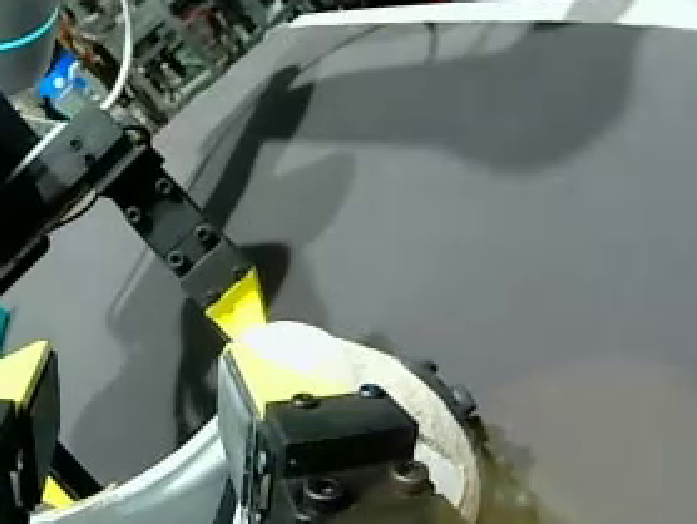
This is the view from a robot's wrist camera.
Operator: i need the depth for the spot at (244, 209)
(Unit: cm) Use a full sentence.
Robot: From the lens, the spot at (244, 209) is about 45.8 centimetres away.
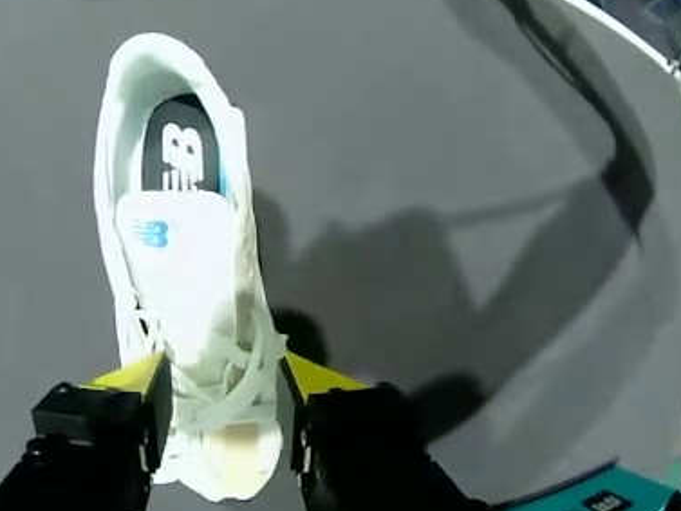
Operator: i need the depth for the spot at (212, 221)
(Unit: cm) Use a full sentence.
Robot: From the lens, the spot at (212, 221) is about 16.6 centimetres away.
